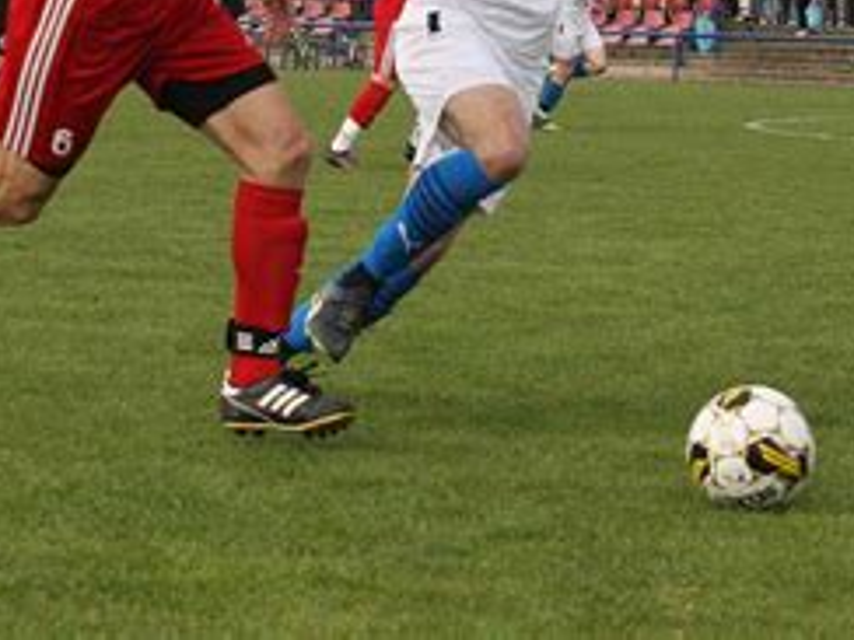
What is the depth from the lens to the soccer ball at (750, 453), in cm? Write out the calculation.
Edge pixels: (683, 446), (816, 446)
Physical size parallel to the image plane ~ 29.1 cm
Size in the image = 816 - 683 = 133 px
Focal length ~ 2560 px
Distance from the camera = focal length * physical size / size in the image = 2560 * 29.1 / 133 = 560.1 cm
